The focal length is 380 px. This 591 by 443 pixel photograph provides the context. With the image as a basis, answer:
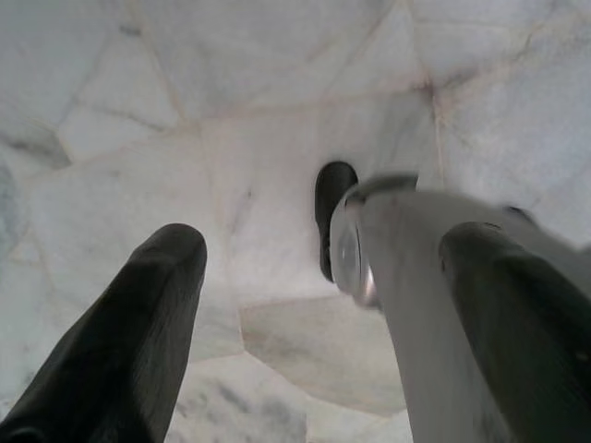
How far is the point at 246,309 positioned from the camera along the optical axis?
0.64 metres

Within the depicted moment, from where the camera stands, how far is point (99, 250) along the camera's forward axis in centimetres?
63.2

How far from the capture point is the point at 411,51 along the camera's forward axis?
552 millimetres

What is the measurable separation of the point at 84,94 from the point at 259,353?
0.50 m

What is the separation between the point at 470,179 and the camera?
593mm

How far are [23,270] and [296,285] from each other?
1.519 feet

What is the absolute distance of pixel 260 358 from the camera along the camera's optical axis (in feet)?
2.15

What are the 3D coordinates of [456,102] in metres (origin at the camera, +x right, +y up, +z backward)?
(0.238, 0.177, -0.568)

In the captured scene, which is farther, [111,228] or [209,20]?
[111,228]

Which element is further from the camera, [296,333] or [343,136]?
[296,333]

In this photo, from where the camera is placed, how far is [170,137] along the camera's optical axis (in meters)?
0.58

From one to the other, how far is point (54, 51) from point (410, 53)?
52.4cm

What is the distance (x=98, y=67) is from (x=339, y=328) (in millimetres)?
558

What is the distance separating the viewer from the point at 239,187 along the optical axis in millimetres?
600

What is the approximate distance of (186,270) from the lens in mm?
83

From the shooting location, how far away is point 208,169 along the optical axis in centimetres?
59.4

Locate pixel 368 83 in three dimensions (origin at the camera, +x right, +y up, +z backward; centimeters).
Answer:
(10.5, 20.4, -56.2)

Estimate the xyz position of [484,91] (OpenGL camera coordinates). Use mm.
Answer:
(279, 193, -565)

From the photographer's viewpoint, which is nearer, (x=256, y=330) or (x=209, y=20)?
(x=209, y=20)

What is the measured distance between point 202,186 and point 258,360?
31.5cm

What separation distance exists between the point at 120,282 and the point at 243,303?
23.03 inches
